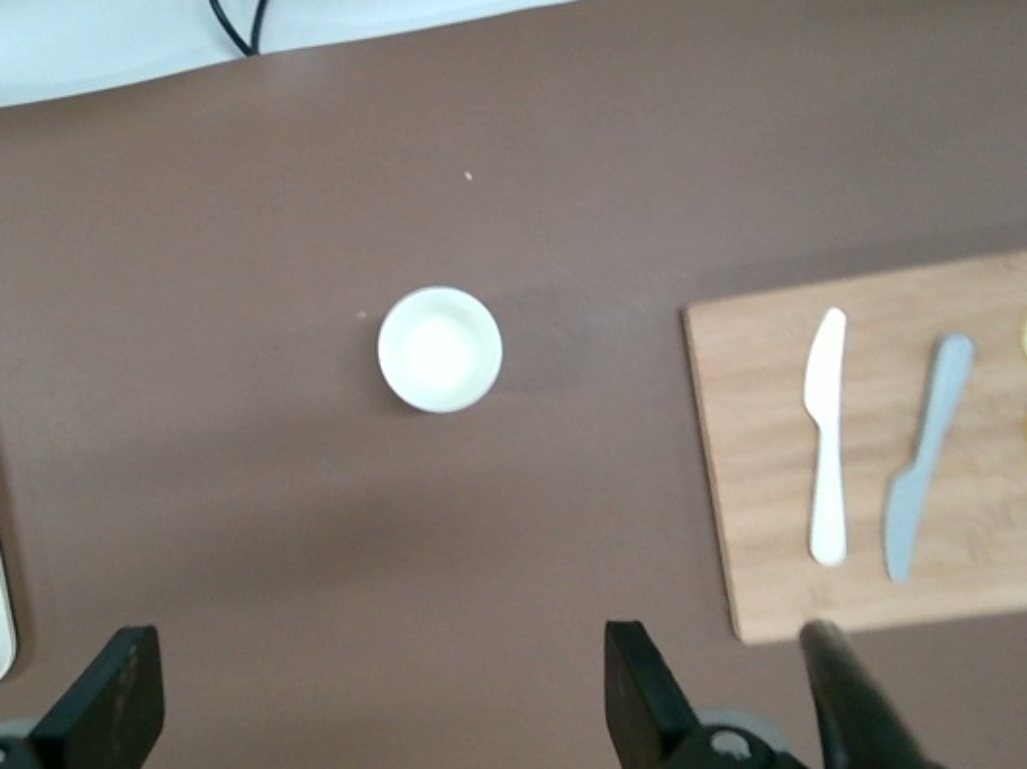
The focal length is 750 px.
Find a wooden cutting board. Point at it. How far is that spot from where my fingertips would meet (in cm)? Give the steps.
Where the fingertips would meet: pixel (382, 634), depth ≈ 16.4 cm
Wooden cutting board: pixel (981, 552), depth ≈ 50.7 cm
Ahead = object depth - fingertip depth = 50.7 - 16.4 = 34.3 cm
Right of the fingertips ≈ 38.5 cm
Down from the fingertips ≈ 7.1 cm
Total distance = √(ahead² + right² + down²) = √(34.3² + 38.5² + 7.1²) = 52.0 cm
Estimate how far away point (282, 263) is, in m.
0.556
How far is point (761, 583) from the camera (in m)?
0.516
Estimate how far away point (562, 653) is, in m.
0.537
